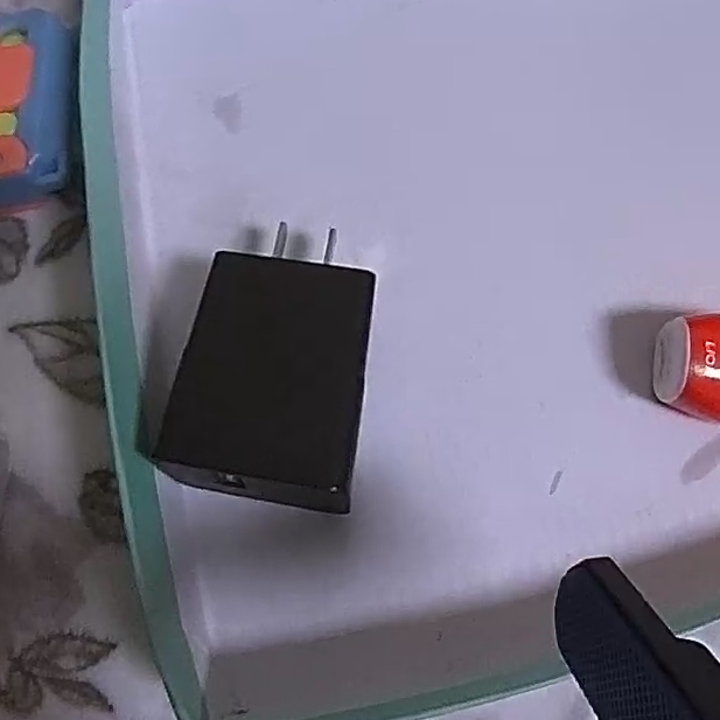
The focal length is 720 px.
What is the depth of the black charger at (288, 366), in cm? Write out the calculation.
Physical span ≈ 3.9 cm
Edge pixels: (184, 346), (364, 382)
Apparent span = sqrt((364 - 184)^2 + (382 - 346)^2) = 184 px
Distance from the camera = focal length * physical span / apparent span = 720 * 3.9 / 184 = 15.3 cm
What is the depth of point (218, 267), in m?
0.16
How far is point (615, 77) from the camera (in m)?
0.20
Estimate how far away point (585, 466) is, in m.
0.16
